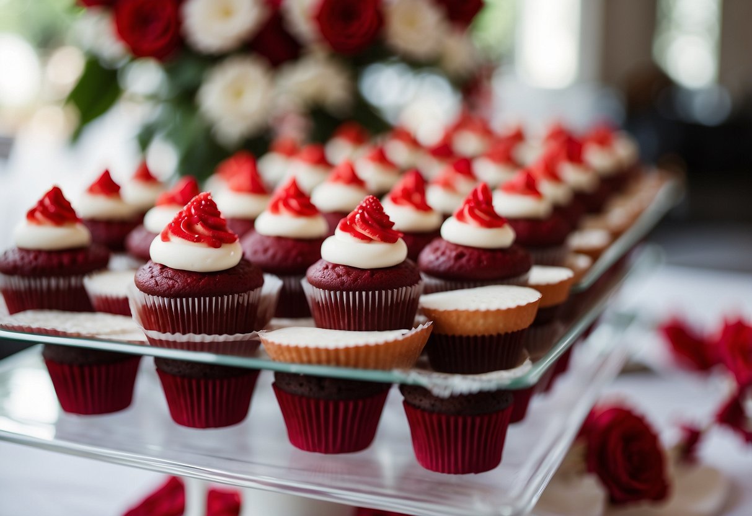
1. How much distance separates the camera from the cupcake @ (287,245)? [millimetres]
The cupcake @ (287,245) sits about 627 millimetres away.
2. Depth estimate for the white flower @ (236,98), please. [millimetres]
Somewhere near 837 millimetres.
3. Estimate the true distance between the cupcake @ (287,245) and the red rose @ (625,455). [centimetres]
I'd say 20.0 centimetres.
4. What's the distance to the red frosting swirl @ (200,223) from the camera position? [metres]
Depth: 0.557 metres.
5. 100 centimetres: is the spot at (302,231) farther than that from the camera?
No
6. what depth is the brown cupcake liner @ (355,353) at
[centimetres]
Close to 51.7 centimetres.
